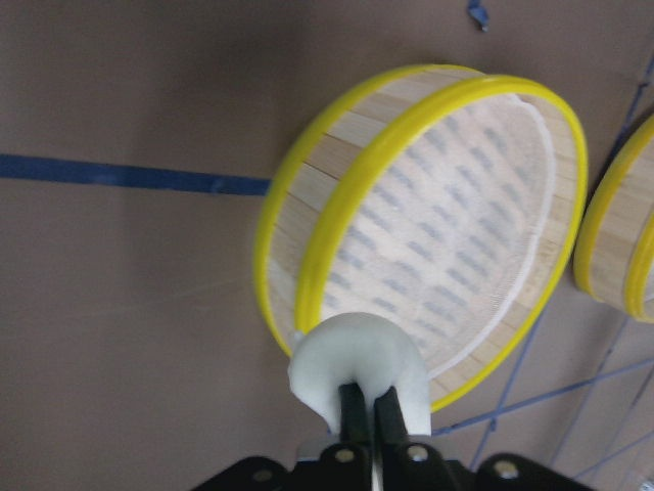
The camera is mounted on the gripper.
### How far do you reckon point (x=379, y=436) is from the bun at (x=356, y=363) in centimetres? Number only.
3.2

### In this picture, how far from the camera is the bun at (x=356, y=363) in centimetres? Number only.
15.5

### Please tell me the depth of point (x=514, y=263) as seen from the camera. Give it in centimetres. Number only.
36.0

### How far does the camera sit from point (x=292, y=430) in centimetres? Number only.
34.8

